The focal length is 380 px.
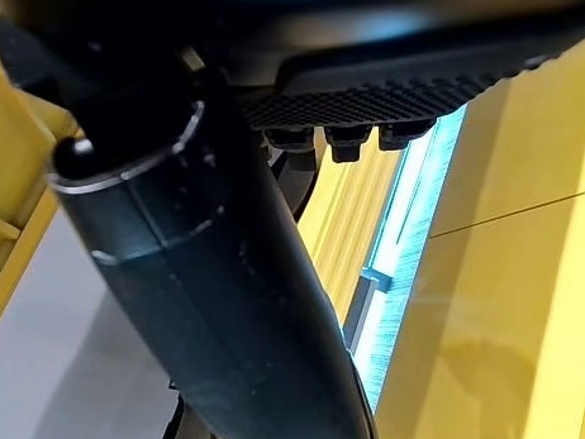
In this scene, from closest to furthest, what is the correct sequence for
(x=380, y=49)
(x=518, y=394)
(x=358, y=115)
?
(x=380, y=49) < (x=358, y=115) < (x=518, y=394)

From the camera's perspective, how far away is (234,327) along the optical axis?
6.2cm

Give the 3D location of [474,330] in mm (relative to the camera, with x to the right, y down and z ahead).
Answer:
(286, 174, 571)

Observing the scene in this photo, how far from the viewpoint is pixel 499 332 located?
526 mm

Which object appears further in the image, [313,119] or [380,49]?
[313,119]

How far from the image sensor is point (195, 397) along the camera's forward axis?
6.8 cm

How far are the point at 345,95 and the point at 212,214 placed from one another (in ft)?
0.100

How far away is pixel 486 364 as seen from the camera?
0.514 metres

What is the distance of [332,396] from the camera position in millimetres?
75

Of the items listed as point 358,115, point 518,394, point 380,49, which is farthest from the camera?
point 518,394

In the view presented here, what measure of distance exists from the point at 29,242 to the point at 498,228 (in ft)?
2.434

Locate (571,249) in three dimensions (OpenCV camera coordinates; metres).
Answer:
(0.371, 0.040, 0.490)

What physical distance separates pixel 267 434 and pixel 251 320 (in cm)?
2.7

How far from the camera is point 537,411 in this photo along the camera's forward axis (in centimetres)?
41.2

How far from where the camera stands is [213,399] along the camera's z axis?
6.7 centimetres

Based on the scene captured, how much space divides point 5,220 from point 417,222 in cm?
78.9

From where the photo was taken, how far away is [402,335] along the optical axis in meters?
0.740

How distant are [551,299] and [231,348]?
54.7 cm

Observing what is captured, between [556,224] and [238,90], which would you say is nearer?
[238,90]

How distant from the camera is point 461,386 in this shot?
0.535 meters

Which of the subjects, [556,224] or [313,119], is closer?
[313,119]

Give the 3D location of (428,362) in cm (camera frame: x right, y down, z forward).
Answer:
(23.6, 24.7, 62.9)
